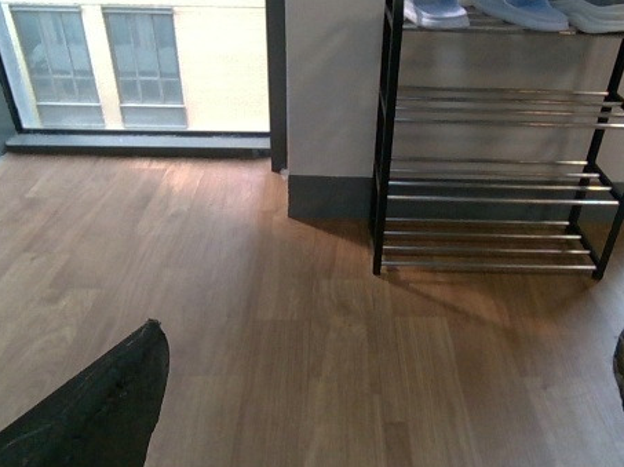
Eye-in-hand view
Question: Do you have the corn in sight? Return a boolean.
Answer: false

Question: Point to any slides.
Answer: (478, 3)

